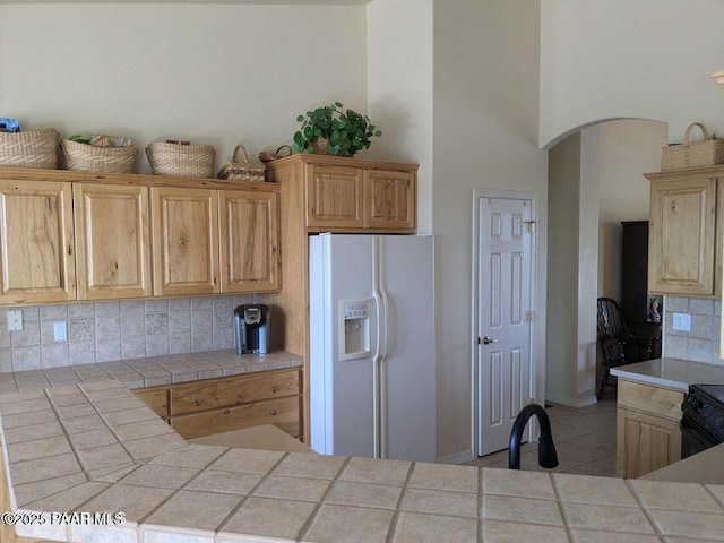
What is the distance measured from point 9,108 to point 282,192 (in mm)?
1685

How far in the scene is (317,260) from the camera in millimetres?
3529

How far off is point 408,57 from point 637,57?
5.18 feet

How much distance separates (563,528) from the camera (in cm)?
93

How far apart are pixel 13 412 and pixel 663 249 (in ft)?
10.9

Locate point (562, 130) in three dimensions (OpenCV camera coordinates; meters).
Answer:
(1.57, -1.10, 4.38)

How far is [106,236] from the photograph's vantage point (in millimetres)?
3273

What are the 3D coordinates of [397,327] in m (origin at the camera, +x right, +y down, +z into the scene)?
(0.24, 0.37, 3.71)

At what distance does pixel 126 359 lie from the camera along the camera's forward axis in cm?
363

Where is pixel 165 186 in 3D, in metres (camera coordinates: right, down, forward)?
(-1.21, -0.53, 3.45)

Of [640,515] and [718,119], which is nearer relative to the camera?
[640,515]

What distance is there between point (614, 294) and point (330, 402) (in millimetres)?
4214

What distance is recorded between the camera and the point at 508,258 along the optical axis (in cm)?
439

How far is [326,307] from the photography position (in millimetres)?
3451

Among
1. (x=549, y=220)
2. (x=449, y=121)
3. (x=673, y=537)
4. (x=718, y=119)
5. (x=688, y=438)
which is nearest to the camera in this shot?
(x=673, y=537)

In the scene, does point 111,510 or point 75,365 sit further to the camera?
point 75,365

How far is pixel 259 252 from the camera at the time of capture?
3.79 meters

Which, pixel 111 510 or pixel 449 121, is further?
pixel 449 121

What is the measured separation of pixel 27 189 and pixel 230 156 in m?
1.33

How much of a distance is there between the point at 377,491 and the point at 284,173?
3.01 m

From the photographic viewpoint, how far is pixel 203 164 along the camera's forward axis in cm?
362

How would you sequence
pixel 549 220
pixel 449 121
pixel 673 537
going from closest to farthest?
pixel 673 537, pixel 449 121, pixel 549 220

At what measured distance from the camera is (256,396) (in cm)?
352
